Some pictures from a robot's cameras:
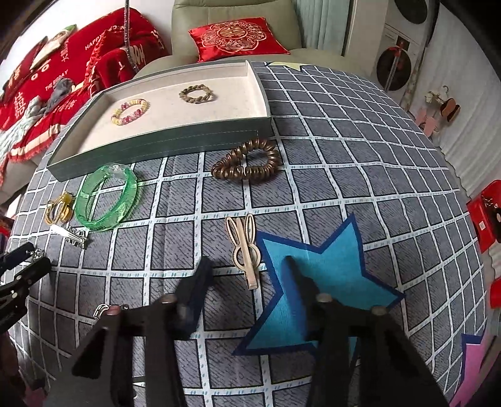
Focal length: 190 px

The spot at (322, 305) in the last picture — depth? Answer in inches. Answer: approx. 2.8 inches
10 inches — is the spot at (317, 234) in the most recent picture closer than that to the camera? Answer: yes
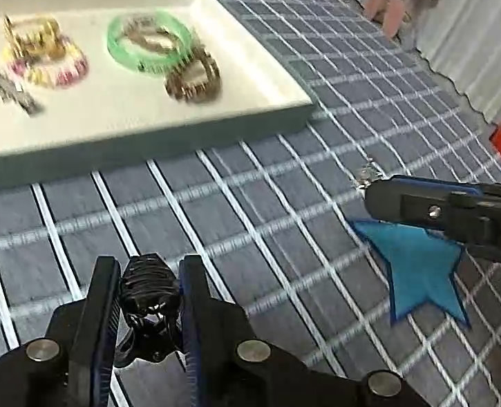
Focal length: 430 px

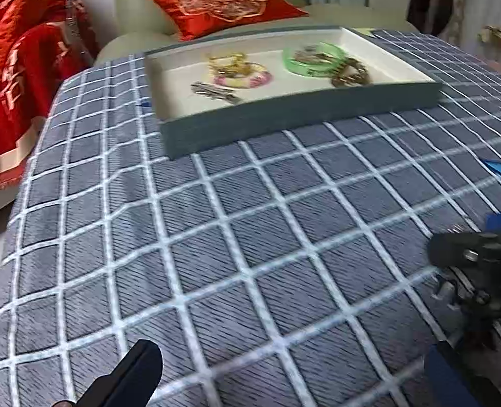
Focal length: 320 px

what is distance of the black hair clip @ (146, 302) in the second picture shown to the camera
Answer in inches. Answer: approx. 4.3 inches
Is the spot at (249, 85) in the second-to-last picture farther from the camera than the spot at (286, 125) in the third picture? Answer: yes
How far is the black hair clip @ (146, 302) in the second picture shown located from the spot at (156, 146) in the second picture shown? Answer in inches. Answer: approx. 6.7 inches
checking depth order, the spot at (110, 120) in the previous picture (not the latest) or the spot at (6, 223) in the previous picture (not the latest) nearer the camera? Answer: the spot at (6, 223) in the previous picture (not the latest)
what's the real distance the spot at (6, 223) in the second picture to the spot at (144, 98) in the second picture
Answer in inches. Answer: approx. 5.9 inches
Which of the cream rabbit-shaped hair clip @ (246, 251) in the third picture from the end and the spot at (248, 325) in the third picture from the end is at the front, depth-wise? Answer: the spot at (248, 325) in the third picture from the end
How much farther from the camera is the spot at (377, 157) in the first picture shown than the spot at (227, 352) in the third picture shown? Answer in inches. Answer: 1.6 inches
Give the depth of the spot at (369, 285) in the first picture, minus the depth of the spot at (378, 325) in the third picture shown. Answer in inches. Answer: -1.0 inches
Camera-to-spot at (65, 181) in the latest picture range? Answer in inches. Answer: approx. 9.5 inches
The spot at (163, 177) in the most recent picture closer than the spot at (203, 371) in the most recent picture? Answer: no
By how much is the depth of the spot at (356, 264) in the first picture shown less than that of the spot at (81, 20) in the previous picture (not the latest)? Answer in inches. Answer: 8.9 inches
